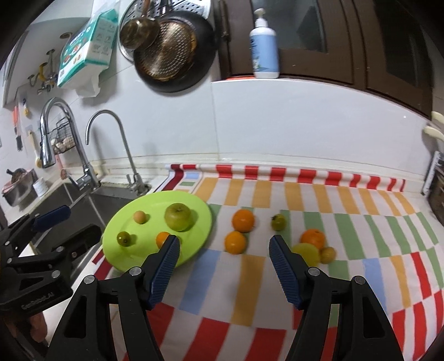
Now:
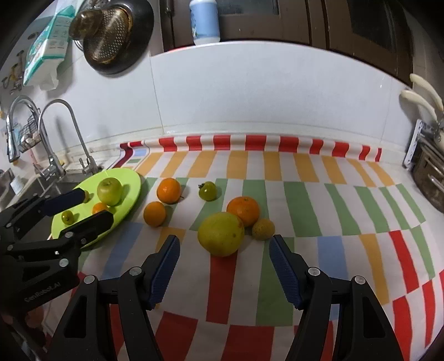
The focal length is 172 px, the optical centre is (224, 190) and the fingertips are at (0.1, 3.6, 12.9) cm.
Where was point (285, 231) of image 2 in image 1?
[340, 255]
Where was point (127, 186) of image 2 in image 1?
[194, 211]
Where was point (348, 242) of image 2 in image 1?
[383, 263]
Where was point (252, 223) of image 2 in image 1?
[321, 250]
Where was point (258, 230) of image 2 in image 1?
[326, 256]
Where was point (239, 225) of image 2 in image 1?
[318, 253]
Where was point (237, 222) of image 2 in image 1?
[317, 251]
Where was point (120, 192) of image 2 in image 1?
[190, 219]
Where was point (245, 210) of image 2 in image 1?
[316, 241]
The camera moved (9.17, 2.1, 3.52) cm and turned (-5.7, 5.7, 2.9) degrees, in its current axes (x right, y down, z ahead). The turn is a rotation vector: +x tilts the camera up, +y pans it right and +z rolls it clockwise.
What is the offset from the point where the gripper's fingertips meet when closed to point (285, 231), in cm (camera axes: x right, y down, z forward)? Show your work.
In image 1: (340, 255)
Lens distortion: too large to triangulate
Estimated depth: about 20.6 cm
Right of the camera: about 7.8 cm
Down from the camera: about 5.2 cm
Offset = (right, down, depth) - fingertips = (7.8, 5.2, 20.6) - (0.1, 3.6, 12.9) = (7.7, 1.6, 7.7) cm
Between the fingers? no
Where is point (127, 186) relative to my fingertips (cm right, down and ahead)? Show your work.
In image 1: (194, 211)
Lens distortion: too large to triangulate
Estimated depth: about 28.7 cm
Right of the camera: about -18.2 cm
Down from the camera: about -0.9 cm
Offset = (right, down, depth) - fingertips = (-18.2, -0.9, 28.7) - (0.1, 3.6, 12.9) = (-18.3, -4.5, 15.8) cm
Between the fingers? no
